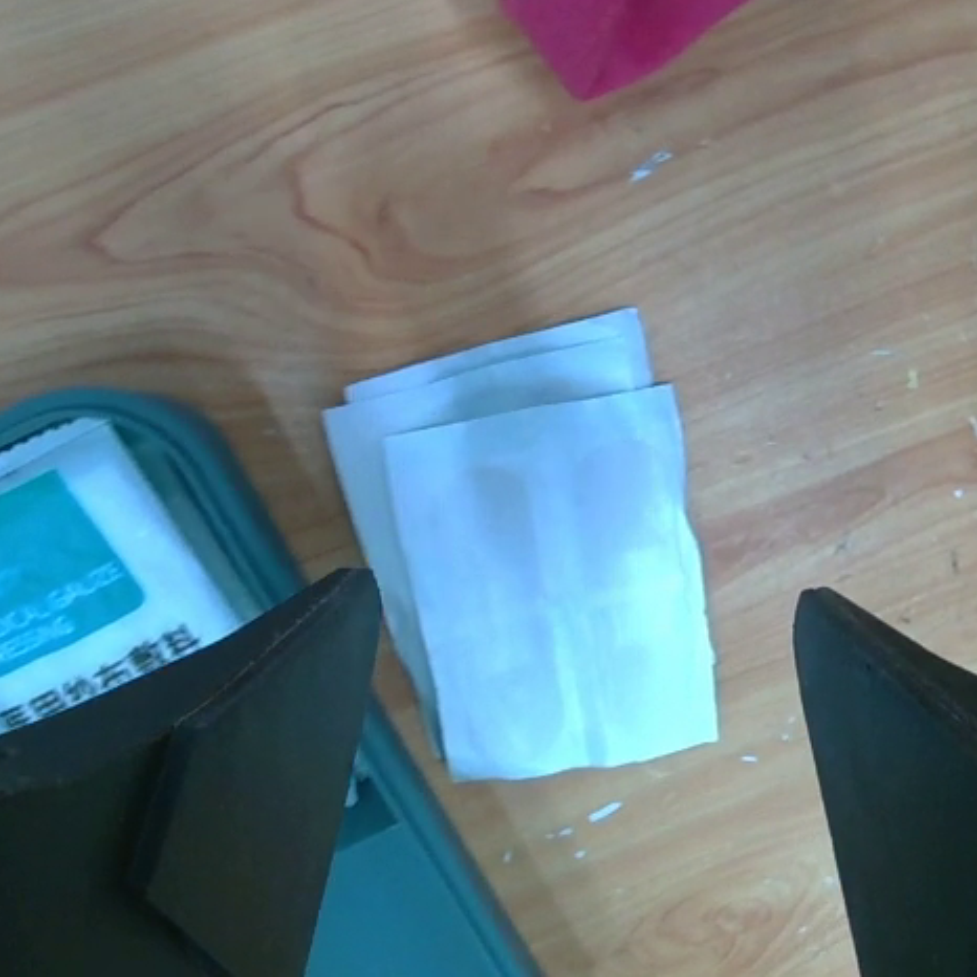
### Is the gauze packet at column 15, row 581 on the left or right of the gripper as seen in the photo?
left

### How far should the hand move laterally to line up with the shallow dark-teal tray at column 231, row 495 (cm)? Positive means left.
6.6

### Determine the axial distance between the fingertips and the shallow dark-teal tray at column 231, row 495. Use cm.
2.4

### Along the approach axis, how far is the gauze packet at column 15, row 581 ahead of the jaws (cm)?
1.3

